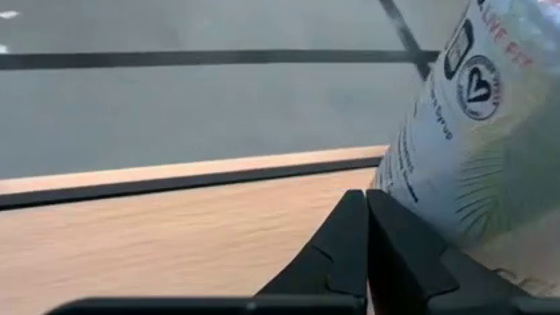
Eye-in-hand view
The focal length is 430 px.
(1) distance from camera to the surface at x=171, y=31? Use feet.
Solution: ~5.3 feet
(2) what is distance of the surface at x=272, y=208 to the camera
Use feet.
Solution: ~0.7 feet
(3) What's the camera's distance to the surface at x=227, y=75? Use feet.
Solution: ~5.0 feet
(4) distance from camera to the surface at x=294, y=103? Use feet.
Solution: ~4.8 feet
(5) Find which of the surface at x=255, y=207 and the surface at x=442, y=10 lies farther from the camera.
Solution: the surface at x=442, y=10
